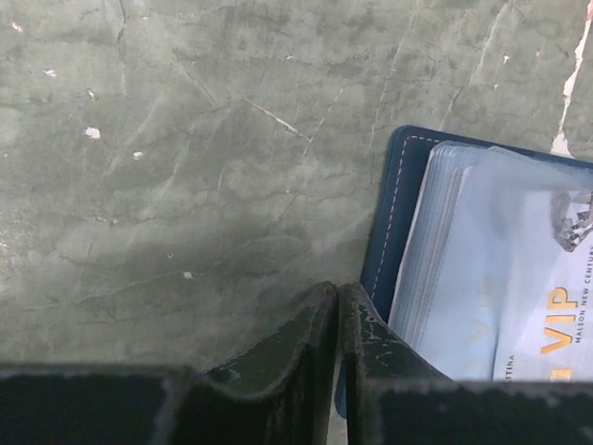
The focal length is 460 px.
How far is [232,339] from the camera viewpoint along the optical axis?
14.7 centimetres

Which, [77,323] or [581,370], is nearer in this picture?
[77,323]

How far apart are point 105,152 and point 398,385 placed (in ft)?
0.362

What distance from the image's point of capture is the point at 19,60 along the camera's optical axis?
0.114 meters

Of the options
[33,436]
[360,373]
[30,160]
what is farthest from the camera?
[30,160]

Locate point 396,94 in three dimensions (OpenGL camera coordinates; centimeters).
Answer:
(3.1, 3.9, -14.0)

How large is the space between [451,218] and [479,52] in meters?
0.055

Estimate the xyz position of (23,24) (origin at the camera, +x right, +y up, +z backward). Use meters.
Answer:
(-0.060, 0.044, -0.112)

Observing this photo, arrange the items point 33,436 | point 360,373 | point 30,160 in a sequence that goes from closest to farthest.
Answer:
point 33,436 < point 360,373 < point 30,160

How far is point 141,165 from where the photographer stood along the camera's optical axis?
4.99 inches

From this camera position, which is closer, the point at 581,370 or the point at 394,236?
the point at 394,236

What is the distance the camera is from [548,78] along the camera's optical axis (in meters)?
0.153

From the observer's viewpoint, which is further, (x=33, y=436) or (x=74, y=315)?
(x=74, y=315)

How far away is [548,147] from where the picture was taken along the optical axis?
161mm

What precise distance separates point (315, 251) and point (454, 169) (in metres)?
0.050

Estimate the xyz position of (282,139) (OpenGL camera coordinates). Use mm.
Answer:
(-3, 23, -134)

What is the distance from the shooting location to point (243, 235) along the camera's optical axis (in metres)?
0.139

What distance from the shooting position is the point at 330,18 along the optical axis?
12.9cm

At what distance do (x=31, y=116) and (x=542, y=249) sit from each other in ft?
0.511

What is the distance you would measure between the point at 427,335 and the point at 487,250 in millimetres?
34

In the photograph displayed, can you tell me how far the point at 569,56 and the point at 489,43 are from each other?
3.5 cm

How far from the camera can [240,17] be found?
0.123 meters

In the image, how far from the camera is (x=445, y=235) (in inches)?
5.52
